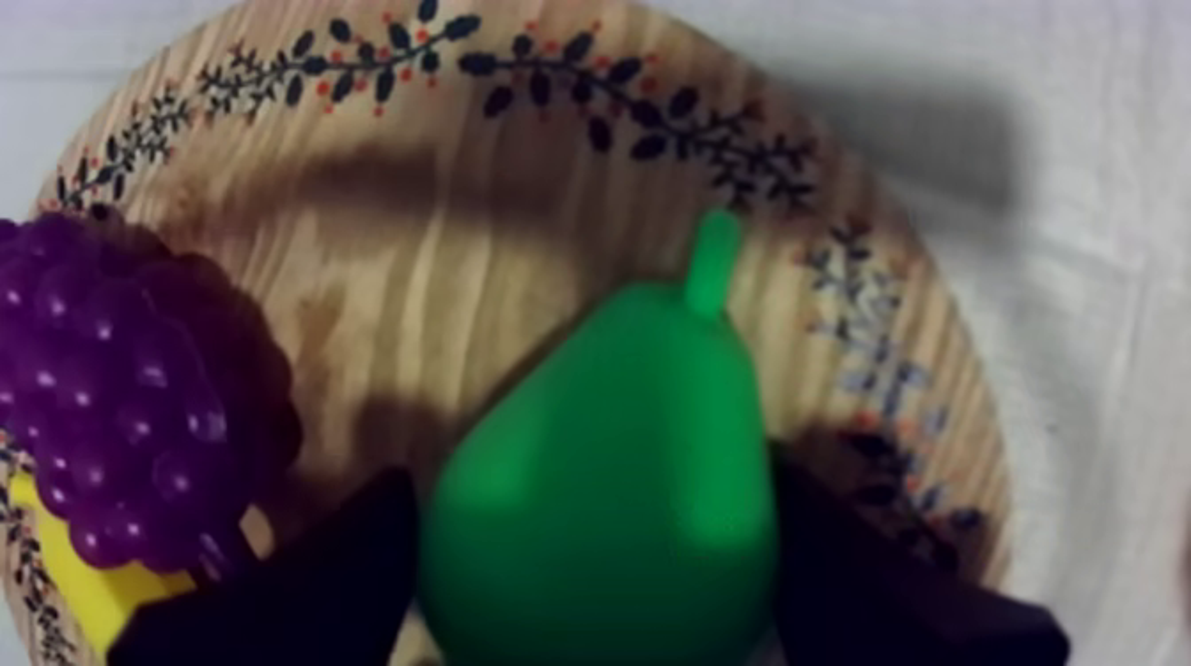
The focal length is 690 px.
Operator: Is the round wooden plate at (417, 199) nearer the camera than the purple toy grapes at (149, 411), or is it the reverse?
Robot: the purple toy grapes
